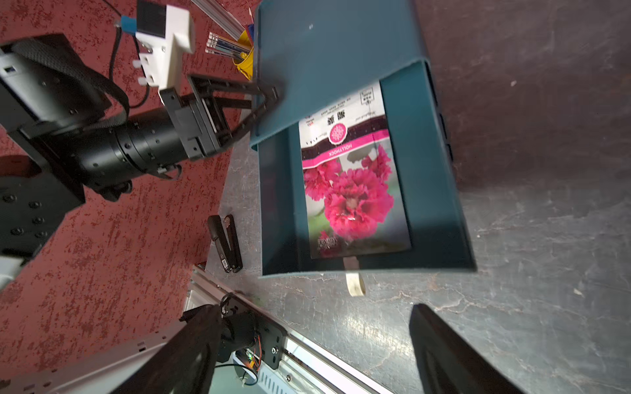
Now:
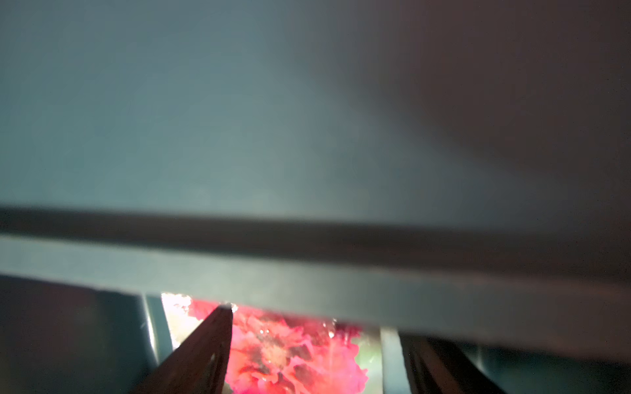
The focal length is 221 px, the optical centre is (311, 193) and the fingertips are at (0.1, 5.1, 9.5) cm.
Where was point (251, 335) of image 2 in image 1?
[341, 196]
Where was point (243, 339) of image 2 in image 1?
[337, 199]
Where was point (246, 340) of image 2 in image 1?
[339, 200]
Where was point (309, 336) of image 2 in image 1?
[366, 186]
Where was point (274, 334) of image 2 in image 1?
[351, 192]
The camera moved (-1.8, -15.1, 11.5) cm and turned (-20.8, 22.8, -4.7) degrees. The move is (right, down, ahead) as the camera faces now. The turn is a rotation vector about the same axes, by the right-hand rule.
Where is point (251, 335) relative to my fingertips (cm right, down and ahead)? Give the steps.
Match in image 1: (341, 196)
Lens distortion: small
Corrected for the turn = (341, 196) rotated by (20.8, -22.8, 4.7) degrees = (253, 109)
Disparity in y = 109 - 335 = -226 px
Pixels from centre = 109 - 193 = -84 px
Depth = (focal length · move down - pixels from centre · move ahead) / disparity = (221 · (-15.1) - (-84) · 11.5) / (-226) = (-3337.1 - (-966)) / (-226) = -2371.1 / (-226) = 10.5 cm
Right of the camera ≈ -2.9 cm
Down from the camera ≈ 6.3 cm
Offset = (right, down, depth) - fingertips = (-2.9, 6.3, 10.5) - (0.1, 5.1, 9.5) = (-3.0, 1.2, 1.0) cm
Would the fingertips close on that exact spot? maybe
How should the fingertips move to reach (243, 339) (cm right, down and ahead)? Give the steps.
Match in image 1: (337, 199)
Lens distortion: small
Corrected for the turn = (337, 199) rotated by (20.8, -22.8, 4.7) degrees = (248, 112)
Disparity in y = 112 - 339 = -227 px
Pixels from centre = 112 - 193 = -81 px
Depth = (focal length · move down - pixels from centre · move ahead) / disparity = (221 · (-15.1) - (-81) · 11.5) / (-227) = (-3337.1 - (-931.5)) / (-227) = -2405.6 / (-227) = 10.6 cm
Right of the camera ≈ -3.3 cm
Down from the camera ≈ 6.5 cm
Offset = (right, down, depth) - fingertips = (-3.3, 6.5, 10.6) - (0.1, 5.1, 9.5) = (-3.4, 1.4, 1.1) cm
Would the fingertips close on that exact spot? no
